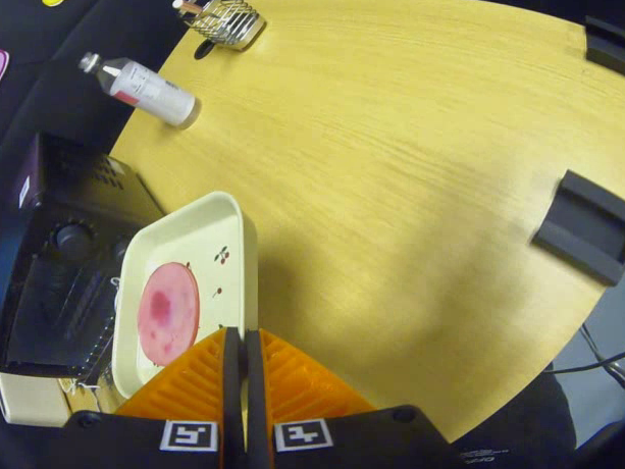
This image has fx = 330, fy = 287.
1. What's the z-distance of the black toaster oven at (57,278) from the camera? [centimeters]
27.2 cm.
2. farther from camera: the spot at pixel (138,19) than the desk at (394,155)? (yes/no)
Yes.
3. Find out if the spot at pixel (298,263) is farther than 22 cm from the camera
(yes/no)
Yes.
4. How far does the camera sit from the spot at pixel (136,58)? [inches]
23.5 in.
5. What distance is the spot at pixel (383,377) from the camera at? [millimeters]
253 mm.
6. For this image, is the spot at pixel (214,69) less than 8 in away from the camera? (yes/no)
No.
